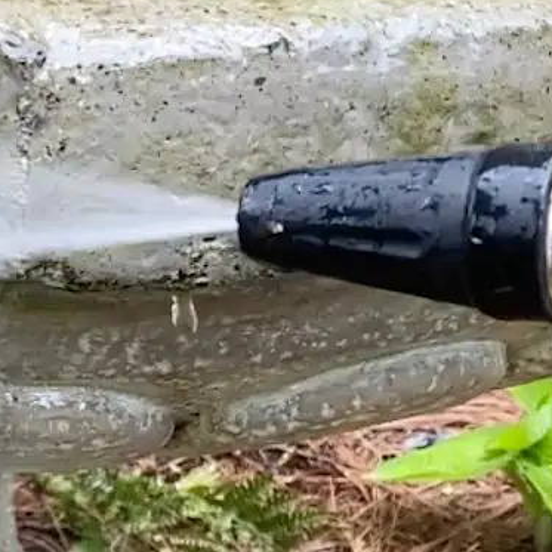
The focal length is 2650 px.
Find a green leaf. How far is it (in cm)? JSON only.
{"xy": [456, 458], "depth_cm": 178.8}
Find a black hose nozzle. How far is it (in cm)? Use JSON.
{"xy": [428, 225], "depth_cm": 86.8}
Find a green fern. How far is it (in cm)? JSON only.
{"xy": [199, 543], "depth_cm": 177.6}
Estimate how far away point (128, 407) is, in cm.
99.2
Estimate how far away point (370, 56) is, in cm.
92.1
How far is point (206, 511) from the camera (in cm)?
181.3
